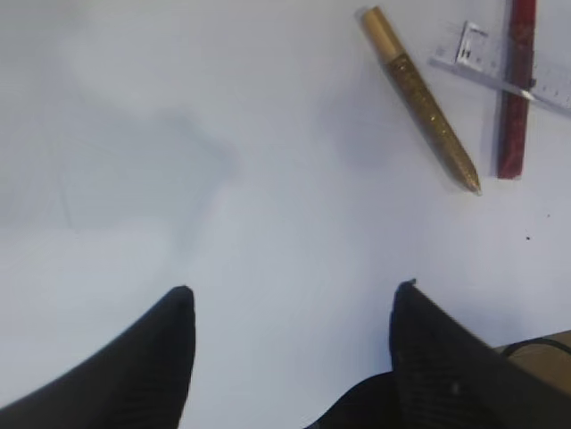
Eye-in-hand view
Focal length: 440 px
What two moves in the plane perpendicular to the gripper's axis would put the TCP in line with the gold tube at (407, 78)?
right by 3 in, then up by 2 in
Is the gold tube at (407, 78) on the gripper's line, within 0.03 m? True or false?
false
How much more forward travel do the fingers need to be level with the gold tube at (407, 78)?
7 in
